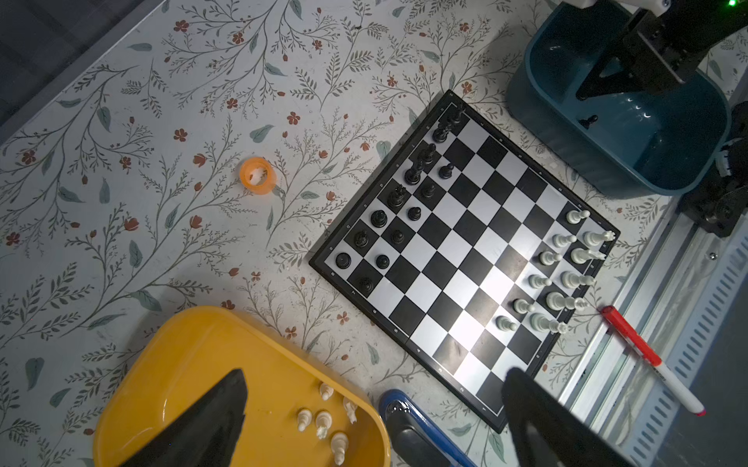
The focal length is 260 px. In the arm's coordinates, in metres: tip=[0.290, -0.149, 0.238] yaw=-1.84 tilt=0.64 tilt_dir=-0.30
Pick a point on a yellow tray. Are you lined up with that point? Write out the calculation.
Yellow tray: pixel (209, 341)
Where the gripper would land if it went straight down: (366, 314)
Error right in the picture ≈ -0.180 m
Error up in the picture ≈ -0.028 m
Picture right, in the arm's axes = (cos(yaw), sin(yaw)) = (cos(-1.84), sin(-1.84)) = (-0.266, -0.964)
Picture up, in the arm's axes = (-sin(yaw), cos(yaw)) = (0.964, -0.266)
Move = error right * picture right + error up * picture up = -0.180 * (-0.266, -0.964) + (-0.028) * (0.964, -0.266) = (0.021, 0.181) m
Target = tip + move = (0.290, -0.149) + (0.021, 0.181) = (0.311, 0.032) m
Distance to move = sqrt(0.021^2 + 0.181^2) = 0.182 m
Lined up (within 0.02 m)? 0.182 >= 0.02, so no
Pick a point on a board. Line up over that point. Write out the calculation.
Board: pixel (463, 260)
Where the gripper would land if it went straight down: (366, 314)
Error right in the picture ≈ 0.116 m
Error up in the picture ≈ 0.059 m
Picture right, in the arm's axes = (cos(yaw), sin(yaw)) = (cos(-1.84), sin(-1.84)) = (-0.266, -0.964)
Picture up, in the arm's axes = (-sin(yaw), cos(yaw)) = (0.964, -0.266)
Move = error right * picture right + error up * picture up = 0.116 * (-0.266, -0.964) + 0.059 * (0.964, -0.266) = (0.026, -0.128) m
Target = tip + move = (0.290, -0.149) + (0.026, -0.128) = (0.316, -0.277) m
Distance to move = sqrt(0.026^2 + (-0.128)^2) = 0.131 m
Lined up before the move (within 0.02 m)? 0.131 >= 0.02, so no
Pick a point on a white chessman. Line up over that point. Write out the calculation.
White chessman: pixel (583, 255)
Where the gripper would land if it went straight down: (366, 314)
Error right in the picture ≈ 0.260 m
Error up in the picture ≈ 0.063 m
Picture right, in the arm's axes = (cos(yaw), sin(yaw)) = (cos(-1.84), sin(-1.84)) = (-0.266, -0.964)
Picture up, in the arm's axes = (-sin(yaw), cos(yaw)) = (0.964, -0.266)
Move = error right * picture right + error up * picture up = 0.260 * (-0.266, -0.964) + 0.063 * (0.964, -0.266) = (-0.008, -0.267) m
Target = tip + move = (0.290, -0.149) + (-0.008, -0.267) = (0.282, -0.416) m
Distance to move = sqrt((-0.008)^2 + (-0.267)^2) = 0.267 m
Lined up before the move (within 0.02 m)? 0.267 >= 0.02, so no
